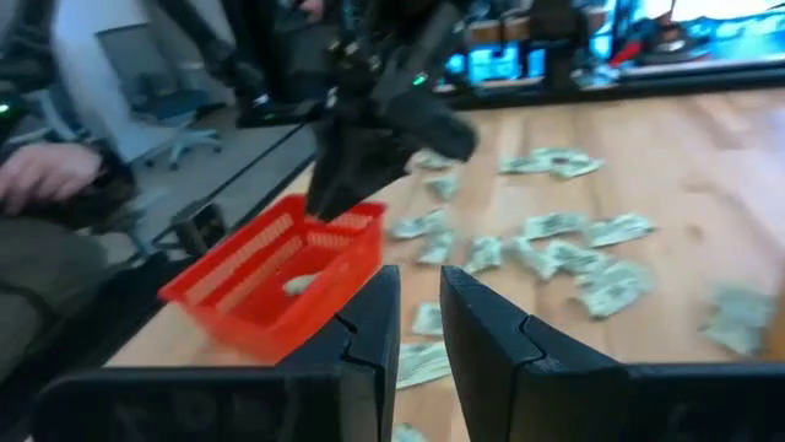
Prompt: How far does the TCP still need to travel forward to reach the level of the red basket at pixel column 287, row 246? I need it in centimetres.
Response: 25.3cm.

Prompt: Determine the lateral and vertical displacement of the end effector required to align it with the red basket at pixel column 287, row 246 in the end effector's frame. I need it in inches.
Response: Left 4.3in, then down 4.1in.

